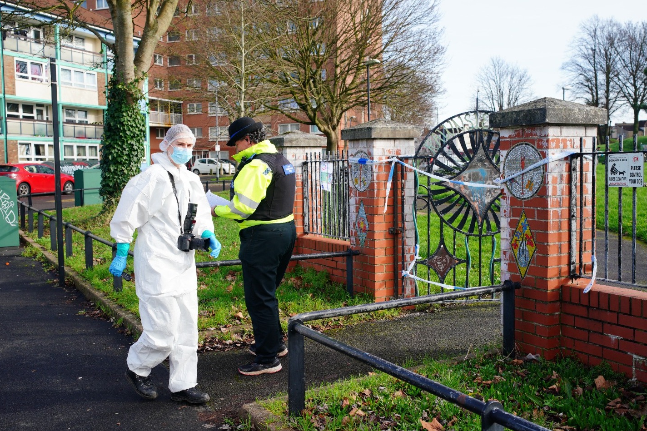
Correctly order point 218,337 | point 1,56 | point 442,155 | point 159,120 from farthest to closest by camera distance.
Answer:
point 159,120, point 1,56, point 442,155, point 218,337

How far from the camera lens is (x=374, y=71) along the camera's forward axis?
26.2 metres

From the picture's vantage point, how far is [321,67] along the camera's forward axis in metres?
24.7

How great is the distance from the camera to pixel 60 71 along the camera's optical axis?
42.6 m

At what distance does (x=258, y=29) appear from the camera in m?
22.5

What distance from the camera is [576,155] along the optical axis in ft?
14.0

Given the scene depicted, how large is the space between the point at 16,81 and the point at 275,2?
28538 mm

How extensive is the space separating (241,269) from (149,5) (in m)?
8.27

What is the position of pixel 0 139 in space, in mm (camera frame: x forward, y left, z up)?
(37342, 20597, 4843)

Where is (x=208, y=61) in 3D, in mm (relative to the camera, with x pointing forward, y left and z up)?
(23516, 4625, 6203)

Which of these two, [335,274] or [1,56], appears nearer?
[335,274]

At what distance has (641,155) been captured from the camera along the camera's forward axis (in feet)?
12.5

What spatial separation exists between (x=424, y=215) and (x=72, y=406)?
9.92 metres

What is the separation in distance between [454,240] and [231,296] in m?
2.69

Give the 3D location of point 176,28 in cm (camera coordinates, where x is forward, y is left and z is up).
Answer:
(2531, 637, 809)

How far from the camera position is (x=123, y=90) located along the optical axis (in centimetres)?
1317

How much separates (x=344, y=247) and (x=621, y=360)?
12.0 feet

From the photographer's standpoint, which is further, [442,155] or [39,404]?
[442,155]

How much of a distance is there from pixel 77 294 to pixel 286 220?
15.0 ft

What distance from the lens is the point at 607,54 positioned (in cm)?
5318

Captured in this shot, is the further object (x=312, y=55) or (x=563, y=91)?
(x=563, y=91)

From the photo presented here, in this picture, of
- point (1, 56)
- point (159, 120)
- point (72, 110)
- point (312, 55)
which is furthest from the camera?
point (159, 120)

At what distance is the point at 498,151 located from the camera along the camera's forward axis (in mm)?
6563
